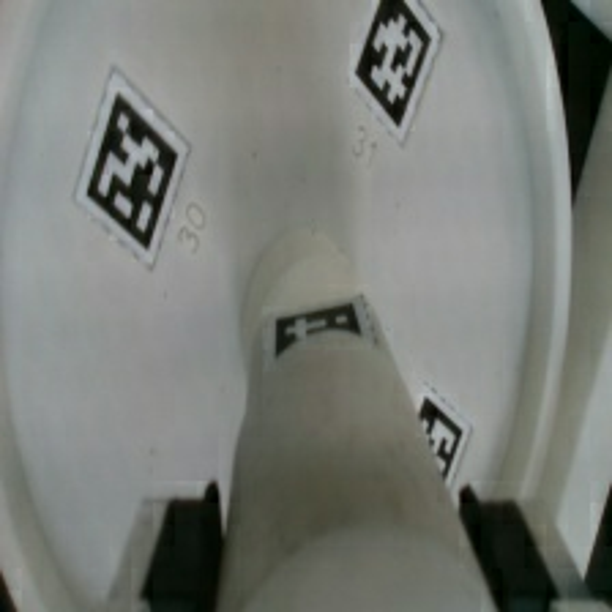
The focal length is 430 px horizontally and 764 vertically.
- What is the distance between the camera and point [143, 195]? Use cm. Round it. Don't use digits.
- fourteen centimetres
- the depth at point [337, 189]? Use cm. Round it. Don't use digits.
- fifteen centimetres
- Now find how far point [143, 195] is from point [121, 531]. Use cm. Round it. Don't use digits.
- seven centimetres
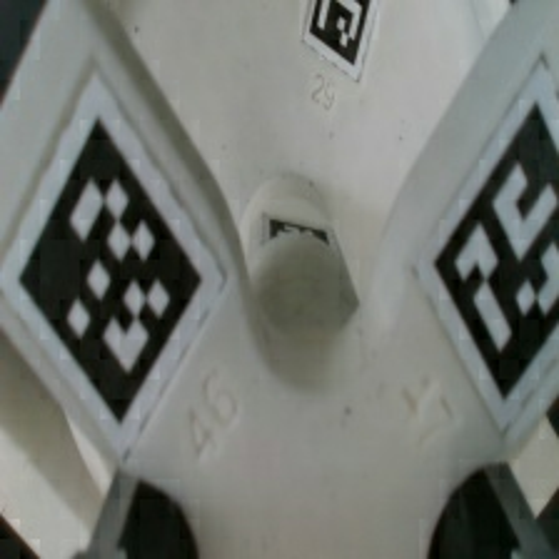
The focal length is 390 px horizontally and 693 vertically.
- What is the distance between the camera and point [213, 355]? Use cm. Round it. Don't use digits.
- six centimetres
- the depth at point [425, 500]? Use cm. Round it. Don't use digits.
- six centimetres
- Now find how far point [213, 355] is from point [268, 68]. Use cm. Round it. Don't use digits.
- eleven centimetres
